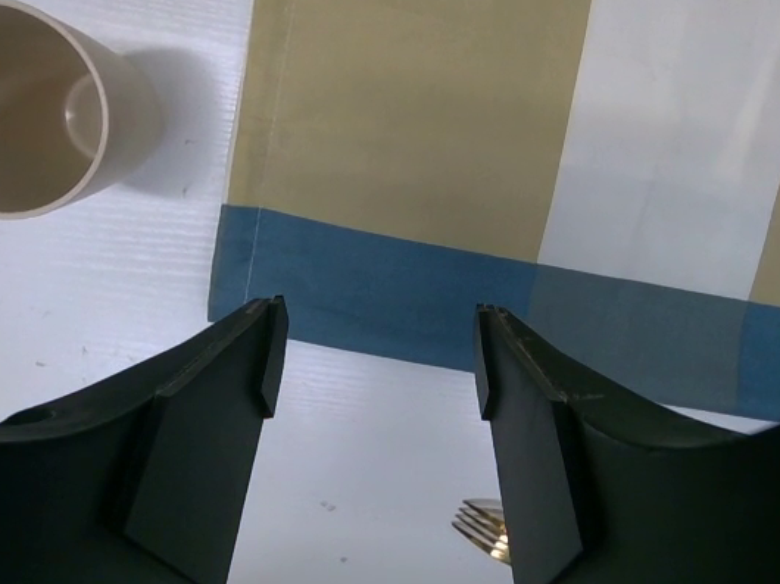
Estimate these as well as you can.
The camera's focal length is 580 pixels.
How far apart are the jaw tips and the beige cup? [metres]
0.234m
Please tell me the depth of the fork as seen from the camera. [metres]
0.368m
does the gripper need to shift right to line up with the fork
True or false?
true
